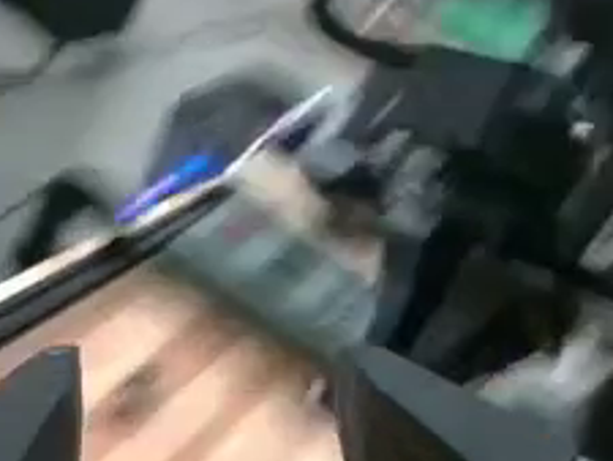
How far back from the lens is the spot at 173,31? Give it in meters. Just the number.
3.888
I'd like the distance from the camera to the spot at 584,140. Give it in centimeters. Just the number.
34.6
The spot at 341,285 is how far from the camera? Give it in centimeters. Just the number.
70.9
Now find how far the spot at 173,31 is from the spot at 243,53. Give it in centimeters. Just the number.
35.2
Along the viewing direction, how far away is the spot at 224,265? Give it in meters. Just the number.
0.661
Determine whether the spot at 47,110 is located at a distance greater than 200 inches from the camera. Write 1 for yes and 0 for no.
0
